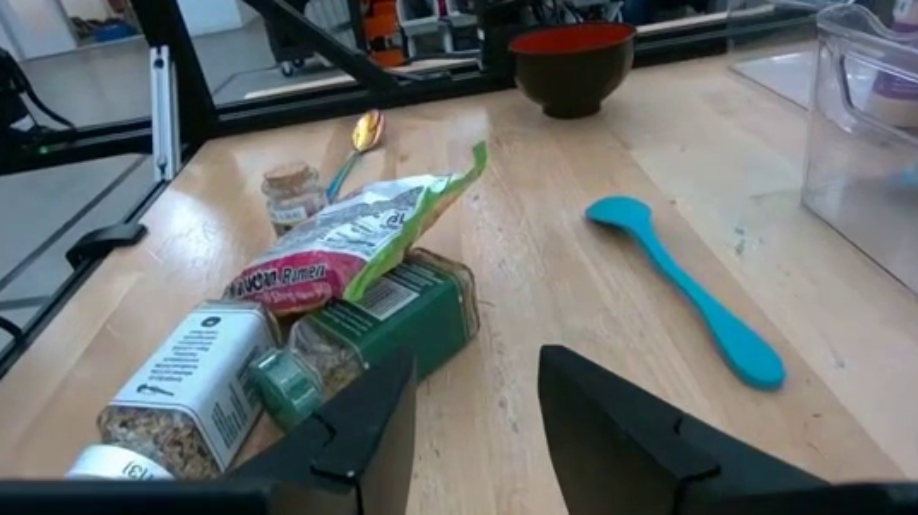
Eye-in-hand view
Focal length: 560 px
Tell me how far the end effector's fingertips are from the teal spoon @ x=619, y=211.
26.3cm.
